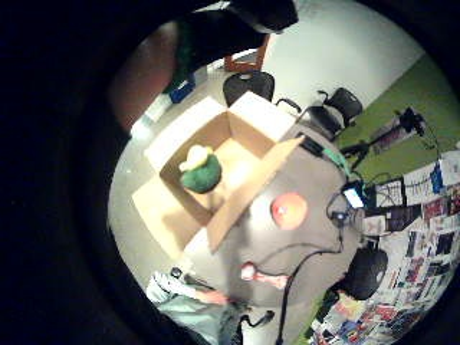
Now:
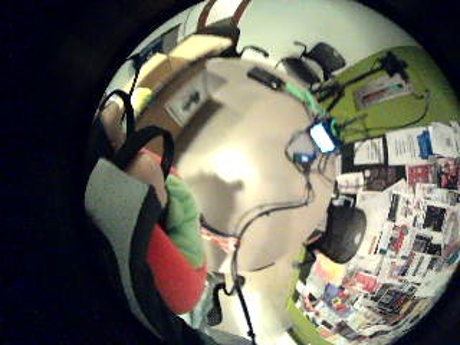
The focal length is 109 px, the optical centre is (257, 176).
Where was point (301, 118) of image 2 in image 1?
[336, 179]
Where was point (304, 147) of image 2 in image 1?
[340, 206]
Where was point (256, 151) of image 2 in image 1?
[305, 213]
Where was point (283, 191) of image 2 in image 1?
[323, 244]
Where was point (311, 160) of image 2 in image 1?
[345, 216]
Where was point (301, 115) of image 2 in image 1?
[336, 177]
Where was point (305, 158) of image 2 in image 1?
[340, 216]
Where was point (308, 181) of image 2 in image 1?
[341, 234]
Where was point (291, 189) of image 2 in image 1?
[328, 240]
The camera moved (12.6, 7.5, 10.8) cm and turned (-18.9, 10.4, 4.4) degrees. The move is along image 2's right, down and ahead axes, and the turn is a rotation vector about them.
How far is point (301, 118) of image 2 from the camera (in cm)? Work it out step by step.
In image 1: (336, 179)
Lens distortion: too large to triangulate
Depth ≈ 42.4 cm
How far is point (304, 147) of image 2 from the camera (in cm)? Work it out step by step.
In image 1: (340, 206)
Lens distortion: too large to triangulate
Depth ≈ 41.8 cm
